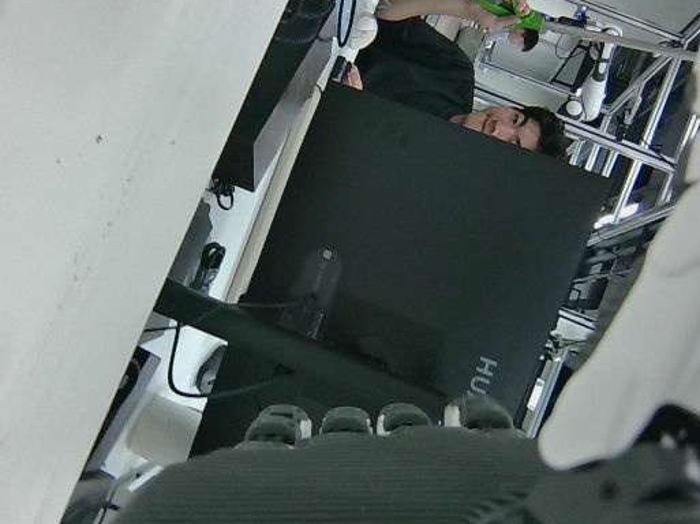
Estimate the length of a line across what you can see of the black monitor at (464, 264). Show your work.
Actual size ≈ 31.4 cm
Endpoints: (282, 194), (563, 302)
Size in the image = √((563 − 282)² + (302 − 194)²) = 301 px
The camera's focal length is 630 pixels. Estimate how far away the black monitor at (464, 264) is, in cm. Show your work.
Depth = focal length × actual size / size in the image = 630 × 31.4 / 301 = 65.7 cm
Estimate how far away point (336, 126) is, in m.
0.677
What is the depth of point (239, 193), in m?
0.849
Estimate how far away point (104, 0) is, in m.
0.295
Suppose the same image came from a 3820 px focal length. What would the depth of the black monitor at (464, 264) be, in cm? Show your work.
Depth = focal length × actual size / size in the image = 3820 × 31.4 / 301 = 398.5 cm
